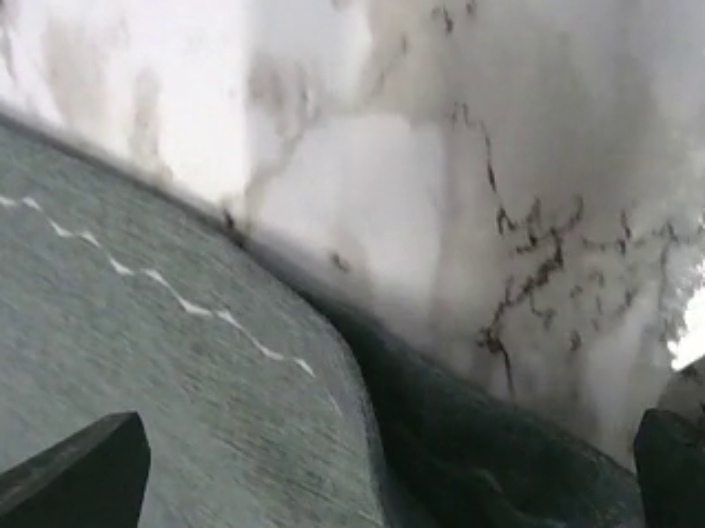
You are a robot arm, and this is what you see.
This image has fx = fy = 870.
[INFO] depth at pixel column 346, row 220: 0.171 m
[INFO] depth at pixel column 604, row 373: 0.148 m
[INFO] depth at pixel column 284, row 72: 0.167 m
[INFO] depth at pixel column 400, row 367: 0.174 m
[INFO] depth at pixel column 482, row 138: 0.146 m
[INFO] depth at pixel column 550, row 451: 0.157 m
